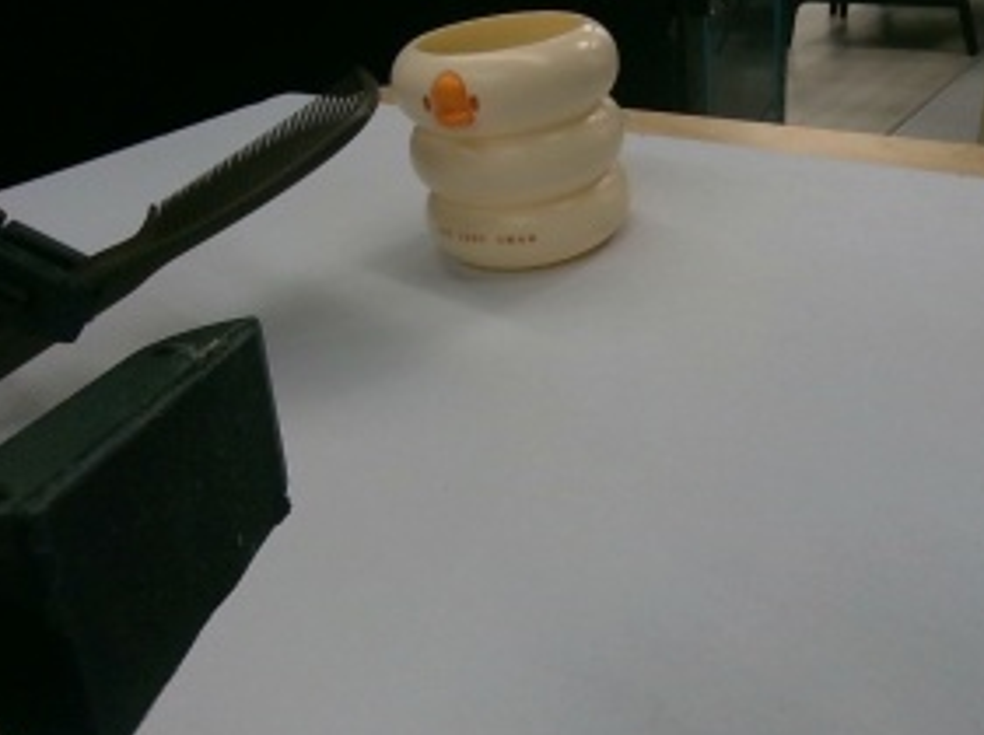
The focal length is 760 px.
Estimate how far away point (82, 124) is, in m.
1.152
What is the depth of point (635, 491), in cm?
23.6
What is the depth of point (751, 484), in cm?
23.2
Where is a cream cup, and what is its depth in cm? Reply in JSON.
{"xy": [513, 134], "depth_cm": 32.4}
